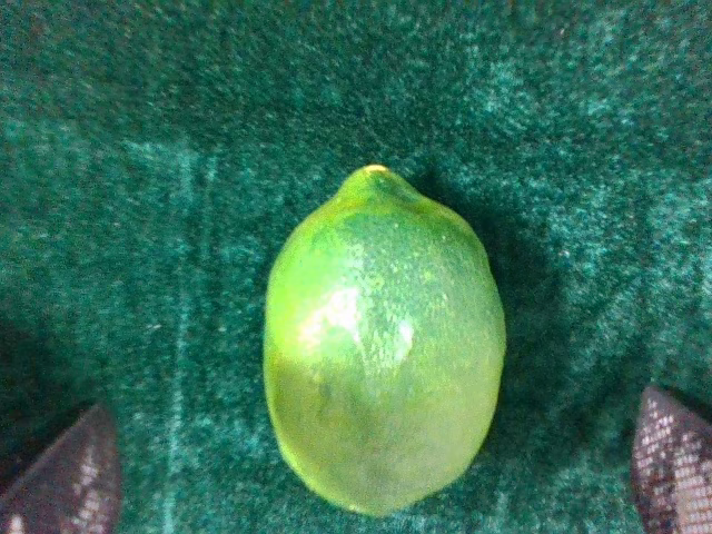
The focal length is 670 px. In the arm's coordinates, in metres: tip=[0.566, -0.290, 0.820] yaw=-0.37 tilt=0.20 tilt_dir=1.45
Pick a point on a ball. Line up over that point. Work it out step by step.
Ball: at (384, 344)
Spot straight below the gripper: (380, 385)
Gap right in the image ≈ 0.000 m
Gap up in the image ≈ 0.010 m
Image right, in the arm's axes = (cos(yaw), sin(yaw)) = (cos(-0.37), sin(-0.37)) = (0.932, -0.362)
Image up, in the arm's axes = (-sin(yaw), cos(yaw)) = (0.362, 0.932)
Move = gap right × image right + gap up × image up = 0.000 × (0.932, -0.362) + 0.010 × (0.362, 0.932) = (0.004, 0.009) m
New position = tip + move = (0.566, -0.290) + (0.004, 0.009) = (0.570, -0.281) m
Distance to move = √(0.004² + 0.009²) = 0.010 m
Already lined up (within 0.02 m)? 0.010 < 0.02, so yes
